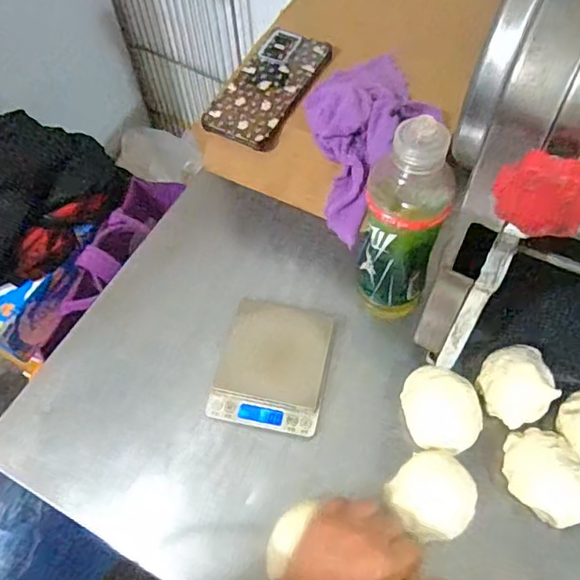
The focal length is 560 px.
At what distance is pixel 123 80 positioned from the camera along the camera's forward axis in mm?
1230

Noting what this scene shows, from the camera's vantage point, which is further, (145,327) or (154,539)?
(145,327)

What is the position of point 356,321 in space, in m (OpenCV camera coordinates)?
(0.069, 0.033, 0.575)

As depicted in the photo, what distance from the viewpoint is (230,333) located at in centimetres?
55.3

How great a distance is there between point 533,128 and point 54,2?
1.026 m

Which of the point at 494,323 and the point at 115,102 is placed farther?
the point at 115,102

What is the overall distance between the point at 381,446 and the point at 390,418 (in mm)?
28

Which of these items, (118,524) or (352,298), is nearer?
(118,524)

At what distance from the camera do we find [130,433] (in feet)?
1.734

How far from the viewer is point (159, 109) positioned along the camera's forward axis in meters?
1.293

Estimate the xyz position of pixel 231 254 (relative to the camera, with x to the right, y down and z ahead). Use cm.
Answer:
(-6.5, -4.0, 62.1)

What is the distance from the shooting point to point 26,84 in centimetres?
103.8

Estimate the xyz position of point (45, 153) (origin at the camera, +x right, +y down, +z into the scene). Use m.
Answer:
(-0.398, -0.222, 0.908)

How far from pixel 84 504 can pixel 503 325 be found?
429 mm

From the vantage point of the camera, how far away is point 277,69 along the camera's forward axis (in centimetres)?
62.4

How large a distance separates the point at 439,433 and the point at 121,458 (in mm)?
293

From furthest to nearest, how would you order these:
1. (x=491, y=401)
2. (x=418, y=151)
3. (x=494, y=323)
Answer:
(x=494, y=323), (x=491, y=401), (x=418, y=151)

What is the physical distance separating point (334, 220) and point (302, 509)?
0.274 metres

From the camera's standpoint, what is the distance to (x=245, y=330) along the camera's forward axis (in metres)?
0.551

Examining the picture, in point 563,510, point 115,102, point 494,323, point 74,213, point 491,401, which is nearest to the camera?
point 563,510

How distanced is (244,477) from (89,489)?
141 millimetres

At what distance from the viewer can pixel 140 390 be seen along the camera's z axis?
548 millimetres

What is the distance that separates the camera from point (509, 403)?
0.497 metres
